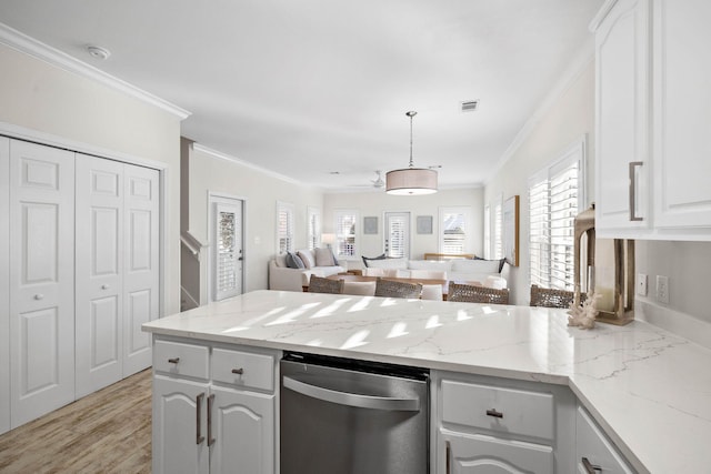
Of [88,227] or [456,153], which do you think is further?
[456,153]

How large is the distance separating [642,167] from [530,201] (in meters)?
2.81

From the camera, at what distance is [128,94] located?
296 cm

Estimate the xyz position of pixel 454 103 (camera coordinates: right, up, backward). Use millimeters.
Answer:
(969, 1300, -3328)

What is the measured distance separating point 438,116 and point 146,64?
2699 mm

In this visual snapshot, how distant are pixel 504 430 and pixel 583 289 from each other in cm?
128

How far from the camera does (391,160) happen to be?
5816mm

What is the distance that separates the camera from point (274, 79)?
9.29 feet

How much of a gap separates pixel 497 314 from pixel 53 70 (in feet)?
11.1

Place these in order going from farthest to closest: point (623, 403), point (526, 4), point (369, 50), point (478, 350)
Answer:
1. point (369, 50)
2. point (526, 4)
3. point (478, 350)
4. point (623, 403)

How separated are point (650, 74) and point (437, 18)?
1295 mm

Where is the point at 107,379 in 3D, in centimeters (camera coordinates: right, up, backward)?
(-208, -119, -286)

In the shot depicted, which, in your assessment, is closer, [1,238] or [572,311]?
[572,311]

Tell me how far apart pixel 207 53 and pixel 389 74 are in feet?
4.48

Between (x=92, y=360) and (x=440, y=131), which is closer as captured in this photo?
(x=92, y=360)

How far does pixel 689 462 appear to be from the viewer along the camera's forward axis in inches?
26.0

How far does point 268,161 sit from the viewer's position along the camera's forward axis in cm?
590

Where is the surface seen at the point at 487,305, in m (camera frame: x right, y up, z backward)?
(0.79, -0.41, -2.04)

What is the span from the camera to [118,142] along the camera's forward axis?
2895 millimetres

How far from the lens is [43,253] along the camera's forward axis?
2.40 metres

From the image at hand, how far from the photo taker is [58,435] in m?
2.20

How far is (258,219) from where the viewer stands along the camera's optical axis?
6449 millimetres

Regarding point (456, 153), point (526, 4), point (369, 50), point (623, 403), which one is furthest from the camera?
point (456, 153)
